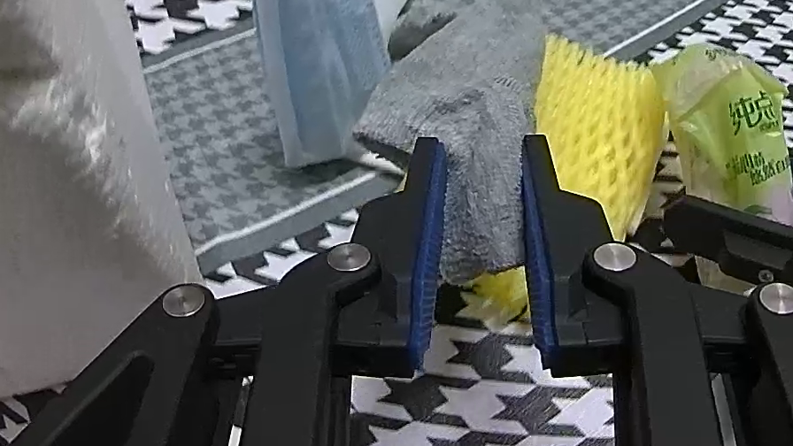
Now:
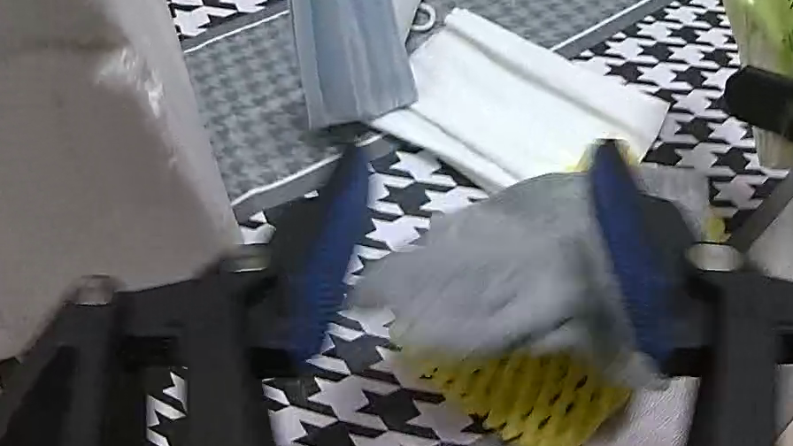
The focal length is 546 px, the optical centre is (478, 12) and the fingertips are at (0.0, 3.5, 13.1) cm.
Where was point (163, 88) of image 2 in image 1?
[107, 125]
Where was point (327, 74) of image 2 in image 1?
[302, 104]
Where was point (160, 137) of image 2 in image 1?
[99, 189]
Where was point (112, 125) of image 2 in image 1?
[38, 173]
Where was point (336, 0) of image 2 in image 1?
[312, 18]
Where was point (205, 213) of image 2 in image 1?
[159, 268]
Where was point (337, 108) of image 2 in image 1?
[314, 144]
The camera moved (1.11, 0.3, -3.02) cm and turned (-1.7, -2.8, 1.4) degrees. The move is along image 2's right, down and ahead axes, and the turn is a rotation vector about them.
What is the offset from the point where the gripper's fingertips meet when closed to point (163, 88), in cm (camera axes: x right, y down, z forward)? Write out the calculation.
Match in image 1: (107, 125)
Lens distortion: too large to triangulate
Estimated depth ~ 13.6 cm
Right of the camera ~ -9.0 cm
Down from the camera ~ 2.2 cm
Offset = (right, down, depth) - fingertips = (-9.0, 2.2, 13.6) - (0.0, 3.5, 13.1) = (-9.0, -1.3, 0.5) cm
Between the fingers? no
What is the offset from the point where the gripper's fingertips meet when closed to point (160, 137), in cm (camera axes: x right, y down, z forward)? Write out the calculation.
Match in image 1: (99, 189)
Lens distortion: too large to triangulate
Estimated depth ~ 12.3 cm
Right of the camera ~ -8.3 cm
Down from the camera ~ 3.3 cm
Offset = (right, down, depth) - fingertips = (-8.3, 3.3, 12.3) - (0.0, 3.5, 13.1) = (-8.3, -0.2, -0.8) cm
Between the fingers? no
